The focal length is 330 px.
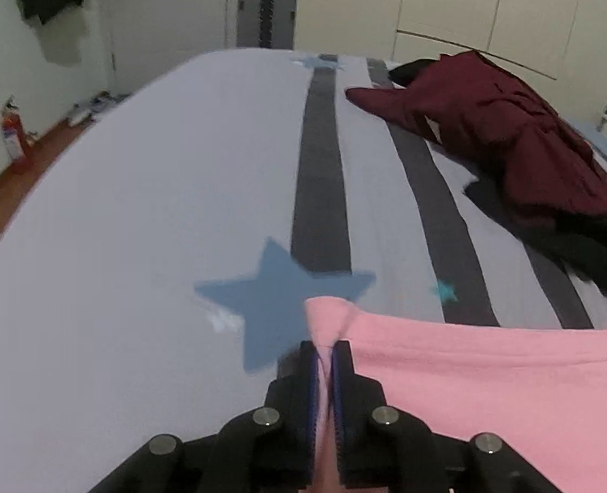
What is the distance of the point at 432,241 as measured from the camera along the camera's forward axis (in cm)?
23.6

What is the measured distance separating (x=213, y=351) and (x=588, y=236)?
1.097 feet

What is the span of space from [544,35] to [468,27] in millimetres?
374

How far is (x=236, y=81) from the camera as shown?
18.91 inches

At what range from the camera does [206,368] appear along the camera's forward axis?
0.159 meters

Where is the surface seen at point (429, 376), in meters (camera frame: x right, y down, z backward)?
(0.064, 0.066, -0.152)

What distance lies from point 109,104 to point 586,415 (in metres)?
2.162

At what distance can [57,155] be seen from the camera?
48.25 inches

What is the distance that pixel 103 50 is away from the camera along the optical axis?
1.539 m

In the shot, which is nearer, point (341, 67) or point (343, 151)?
point (343, 151)

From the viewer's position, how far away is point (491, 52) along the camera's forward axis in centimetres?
103.5

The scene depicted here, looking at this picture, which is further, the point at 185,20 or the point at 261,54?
the point at 185,20

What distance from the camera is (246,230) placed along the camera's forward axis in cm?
23.4

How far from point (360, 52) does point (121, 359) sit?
4.288ft

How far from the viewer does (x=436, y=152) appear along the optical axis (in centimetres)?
33.7

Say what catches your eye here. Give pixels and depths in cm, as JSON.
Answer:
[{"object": "bed", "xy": [116, 232], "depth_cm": 22.8}, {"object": "pink garment", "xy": [550, 394], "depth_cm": 14.0}]

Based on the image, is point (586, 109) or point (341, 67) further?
point (586, 109)

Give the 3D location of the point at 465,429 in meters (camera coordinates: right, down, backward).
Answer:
(0.077, 0.088, -0.129)
